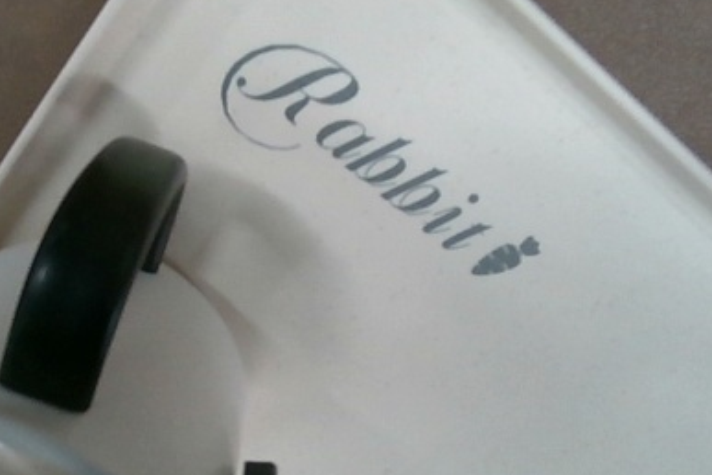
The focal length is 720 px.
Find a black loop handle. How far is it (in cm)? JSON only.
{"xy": [109, 232], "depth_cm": 11.5}
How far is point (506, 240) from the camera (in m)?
0.17
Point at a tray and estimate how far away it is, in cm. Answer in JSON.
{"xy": [541, 367], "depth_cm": 18.7}
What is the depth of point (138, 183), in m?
0.12
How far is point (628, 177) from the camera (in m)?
0.17
